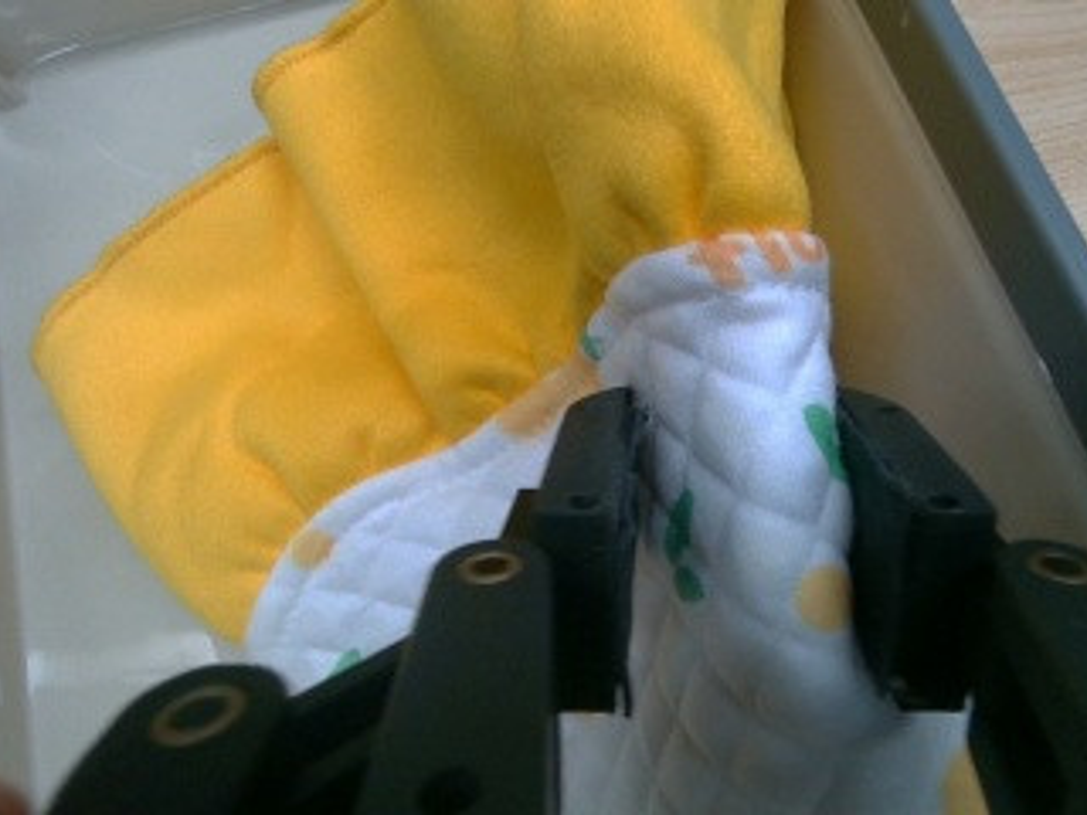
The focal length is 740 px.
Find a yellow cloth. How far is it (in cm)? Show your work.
Pixel: (337, 300)
Edges: (295, 47), (536, 380)
Size in the image = sqrt((536 - 295)^2 + (380 - 47)^2) = 411 px
Physical size ≈ 7.3 cm
Depth = focal length * physical size / size in the image = 740 * 7.3 / 411 = 13.1 cm
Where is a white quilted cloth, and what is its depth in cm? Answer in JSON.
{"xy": [759, 731], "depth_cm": 7.4}
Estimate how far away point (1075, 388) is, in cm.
8.8
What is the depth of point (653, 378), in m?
0.082
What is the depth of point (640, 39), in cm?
8.1
